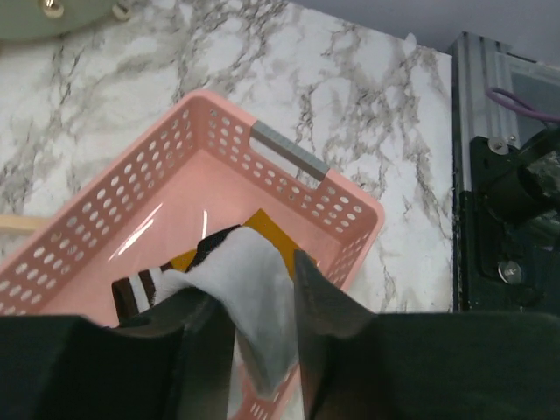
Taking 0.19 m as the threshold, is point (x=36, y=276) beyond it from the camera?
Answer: Yep.
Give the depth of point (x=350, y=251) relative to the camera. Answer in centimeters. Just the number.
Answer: 31.9
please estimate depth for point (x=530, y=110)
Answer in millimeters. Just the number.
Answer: 503
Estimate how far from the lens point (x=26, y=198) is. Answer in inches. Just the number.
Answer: 12.9
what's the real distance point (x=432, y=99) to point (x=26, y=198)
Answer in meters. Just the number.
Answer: 0.514
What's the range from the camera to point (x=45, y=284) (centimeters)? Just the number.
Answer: 27.3
